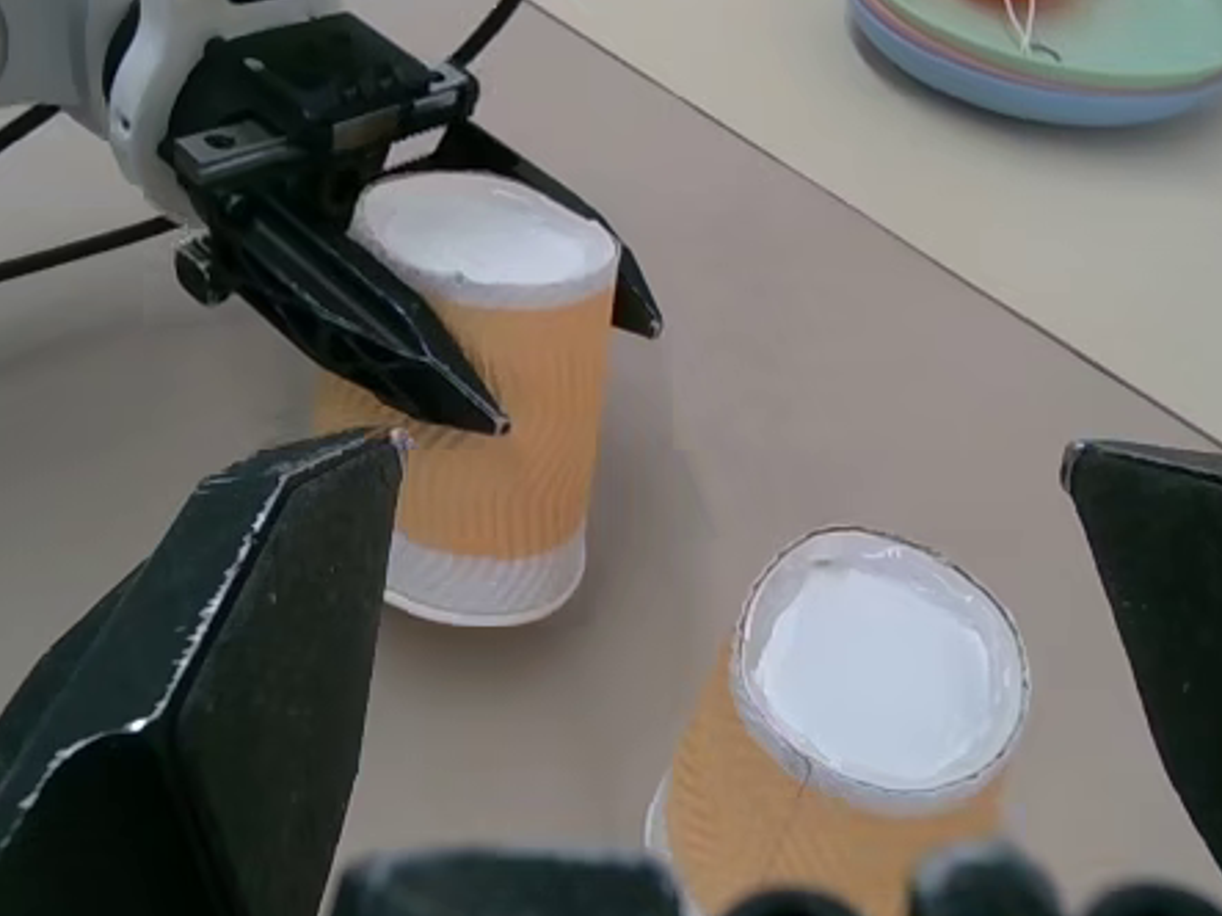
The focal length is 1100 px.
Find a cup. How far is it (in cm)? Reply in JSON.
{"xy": [517, 274], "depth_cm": 23.3}
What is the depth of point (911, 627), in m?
0.192
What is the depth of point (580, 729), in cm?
25.6
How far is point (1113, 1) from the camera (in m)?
0.527
